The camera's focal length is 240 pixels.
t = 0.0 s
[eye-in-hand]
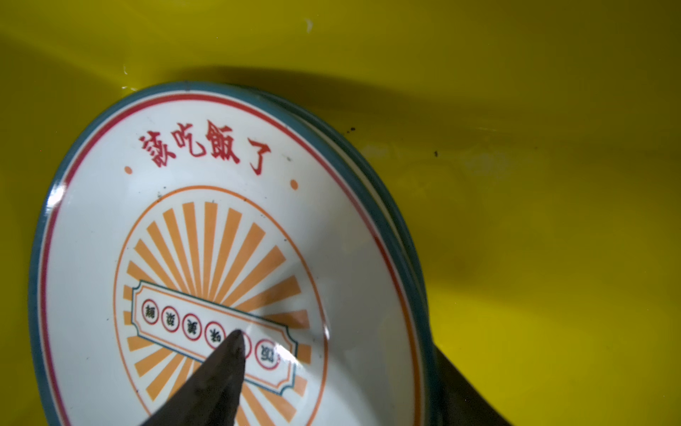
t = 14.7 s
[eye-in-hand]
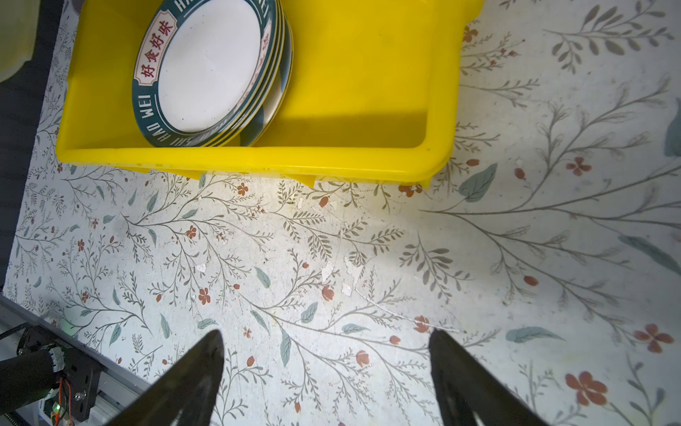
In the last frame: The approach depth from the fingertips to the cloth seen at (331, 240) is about 4.9 in.
